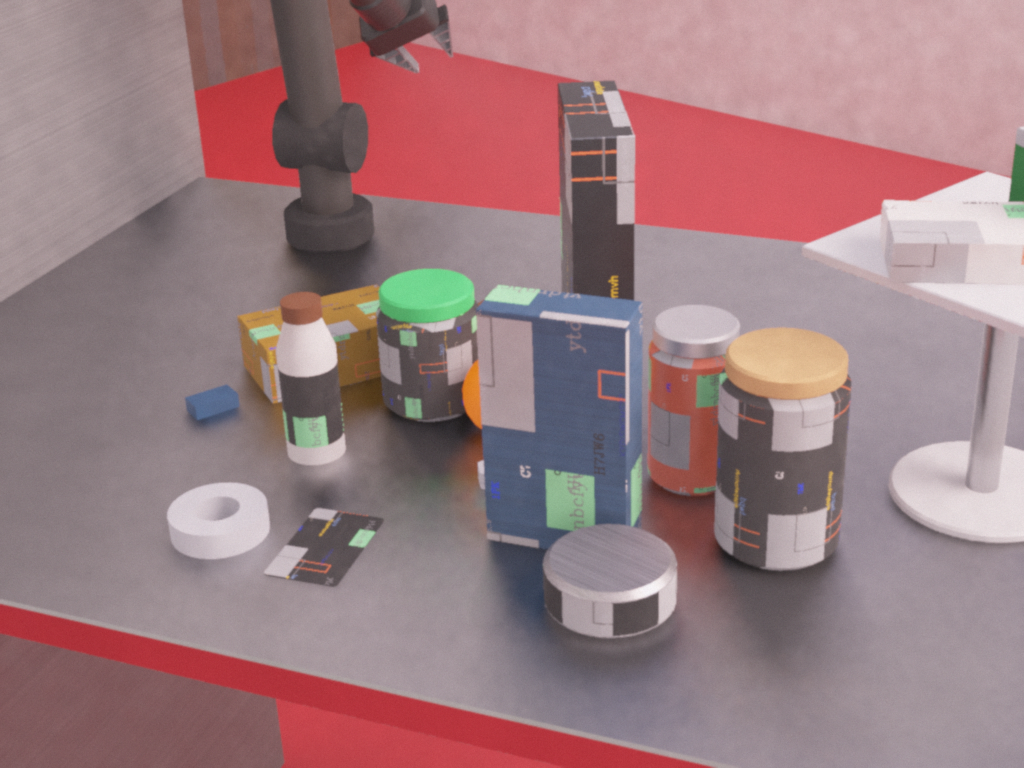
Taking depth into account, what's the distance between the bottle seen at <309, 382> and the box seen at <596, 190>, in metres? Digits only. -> 0.27
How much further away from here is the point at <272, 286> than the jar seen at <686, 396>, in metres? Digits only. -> 0.40
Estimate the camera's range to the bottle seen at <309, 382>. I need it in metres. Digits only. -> 1.12
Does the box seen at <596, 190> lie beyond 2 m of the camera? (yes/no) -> no
